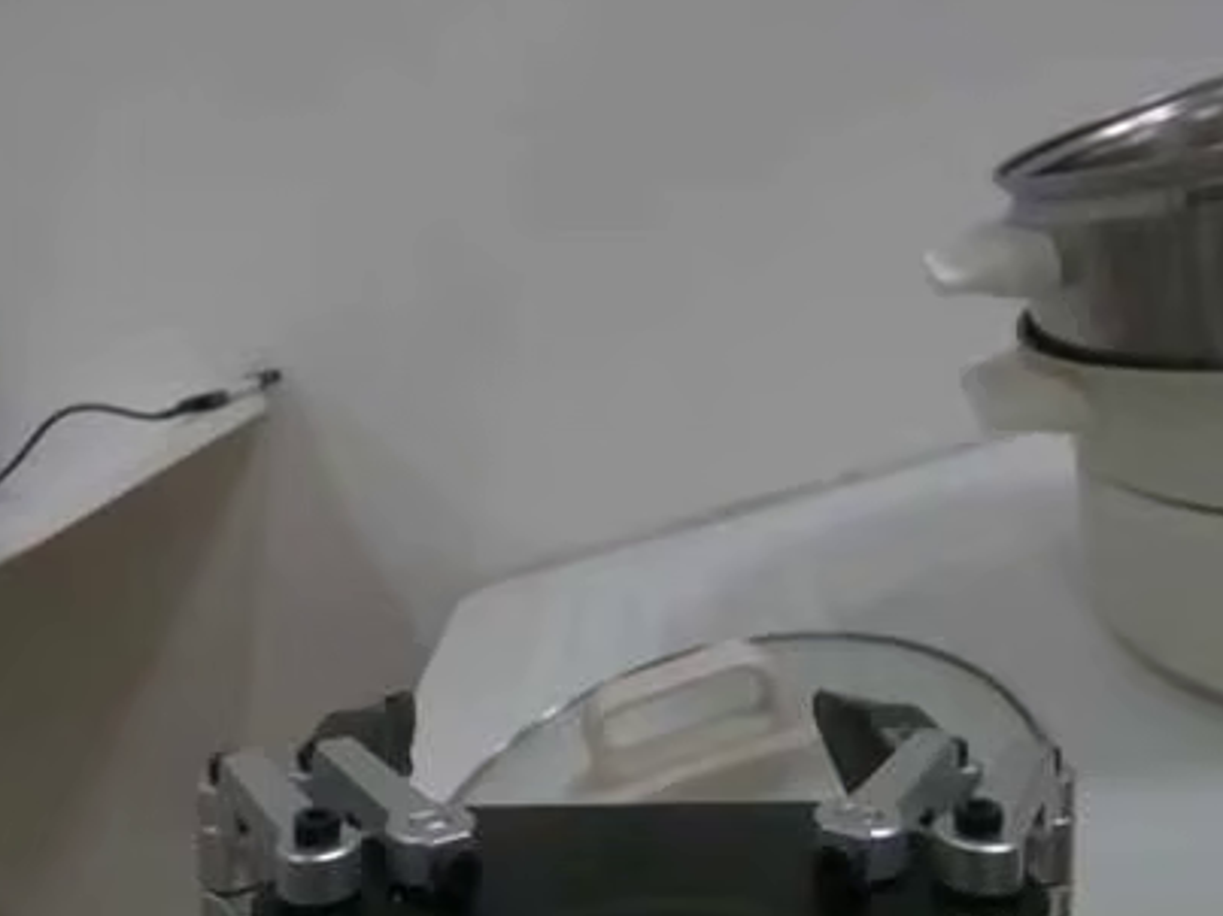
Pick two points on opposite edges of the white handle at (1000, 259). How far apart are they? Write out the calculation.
Physical size ≈ 5.1 cm
Endpoints: (930, 254), (1057, 264)
Apparent size = sqrt((1057 - 930)^2 + (264 - 254)^2) = 127 px
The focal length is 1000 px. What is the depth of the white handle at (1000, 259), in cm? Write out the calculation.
Distance = focal length * physical size / apparent size = 1000 * 5.1 / 127 = 40.2 cm
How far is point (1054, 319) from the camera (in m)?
0.408
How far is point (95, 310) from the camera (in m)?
0.791
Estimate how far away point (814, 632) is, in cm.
55.9
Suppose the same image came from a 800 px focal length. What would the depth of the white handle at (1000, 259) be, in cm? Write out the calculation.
Distance = focal length * physical size / apparent size = 800 * 5.1 / 127 = 32.1 cm
